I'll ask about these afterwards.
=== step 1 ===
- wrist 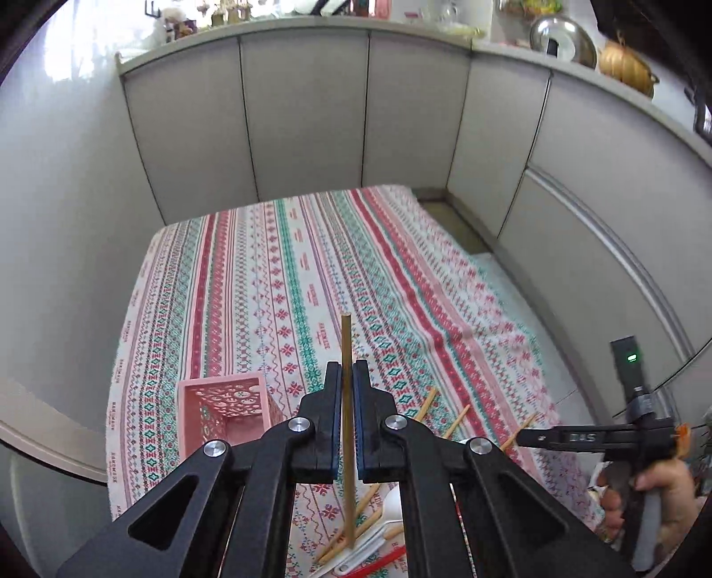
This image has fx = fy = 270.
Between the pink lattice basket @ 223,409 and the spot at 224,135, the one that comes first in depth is the pink lattice basket @ 223,409.
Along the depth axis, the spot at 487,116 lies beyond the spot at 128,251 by 110 millimeters.
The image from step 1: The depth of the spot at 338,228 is 496 millimeters.
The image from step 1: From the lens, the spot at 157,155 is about 677 millimeters away.
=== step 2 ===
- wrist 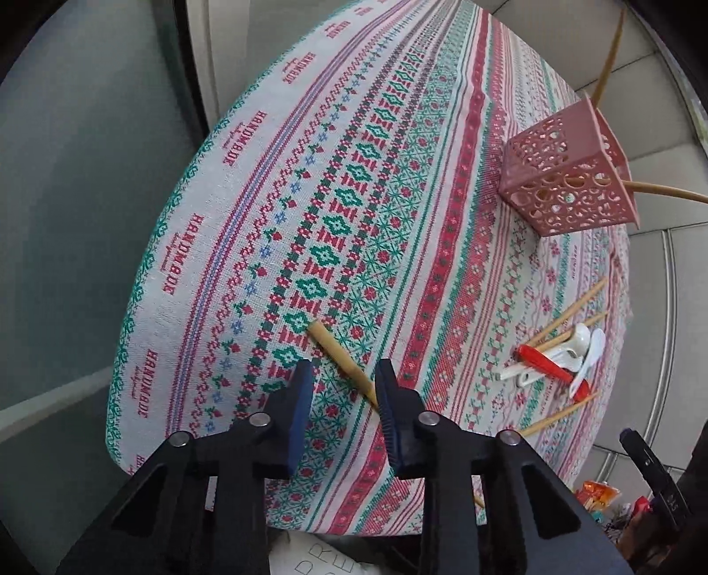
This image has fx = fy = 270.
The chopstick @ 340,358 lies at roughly 136 millimeters from the camera.
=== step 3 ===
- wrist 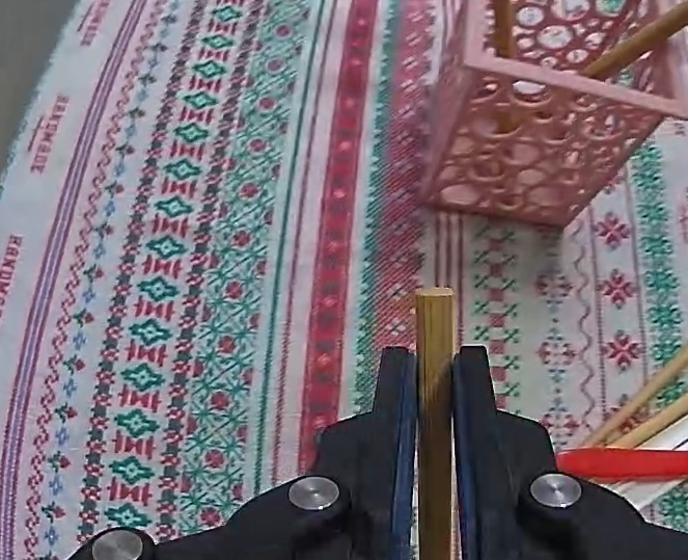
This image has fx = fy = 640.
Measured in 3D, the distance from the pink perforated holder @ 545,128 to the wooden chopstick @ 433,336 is 122 millimeters.
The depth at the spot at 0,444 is 219 millimeters.
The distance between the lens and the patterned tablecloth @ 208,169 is 271 millimeters.
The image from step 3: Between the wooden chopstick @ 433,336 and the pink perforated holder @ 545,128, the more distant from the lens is the pink perforated holder.
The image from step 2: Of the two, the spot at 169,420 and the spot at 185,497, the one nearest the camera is the spot at 185,497.
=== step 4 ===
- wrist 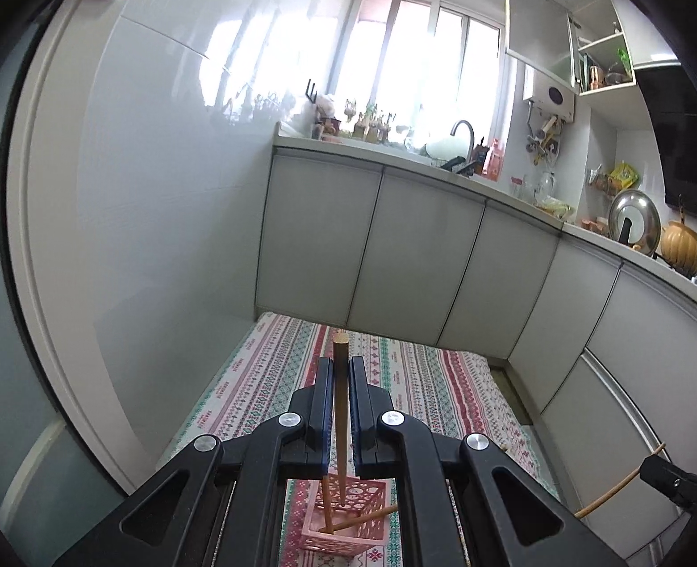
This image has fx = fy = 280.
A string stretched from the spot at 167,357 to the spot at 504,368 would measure 1393 millimeters.
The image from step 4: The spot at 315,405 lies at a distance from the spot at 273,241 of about 1009 millimeters.
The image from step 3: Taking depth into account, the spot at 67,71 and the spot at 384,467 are 271 millimeters apart.
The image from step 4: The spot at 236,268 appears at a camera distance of 864 millimeters.
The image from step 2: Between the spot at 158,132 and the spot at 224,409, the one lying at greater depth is the spot at 158,132.
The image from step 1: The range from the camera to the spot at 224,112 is 659 millimeters.
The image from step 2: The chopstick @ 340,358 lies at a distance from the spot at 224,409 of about 67 millimeters.
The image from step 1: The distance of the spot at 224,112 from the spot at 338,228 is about 623 millimeters.
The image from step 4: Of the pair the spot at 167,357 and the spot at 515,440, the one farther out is the spot at 167,357.
